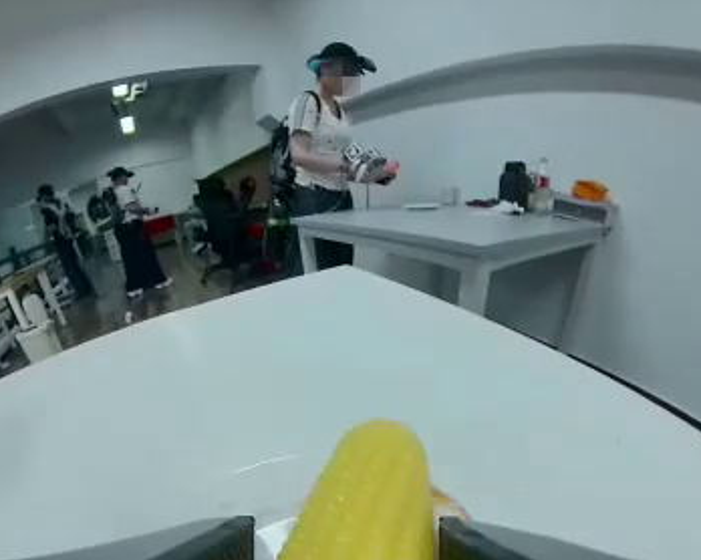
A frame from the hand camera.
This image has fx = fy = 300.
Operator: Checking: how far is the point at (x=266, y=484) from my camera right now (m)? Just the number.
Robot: 0.13
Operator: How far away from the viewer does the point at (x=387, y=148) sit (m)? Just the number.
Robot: 2.21
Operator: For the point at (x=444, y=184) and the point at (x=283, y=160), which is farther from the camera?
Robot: point at (x=444, y=184)
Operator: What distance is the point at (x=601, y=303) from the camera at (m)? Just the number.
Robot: 1.23
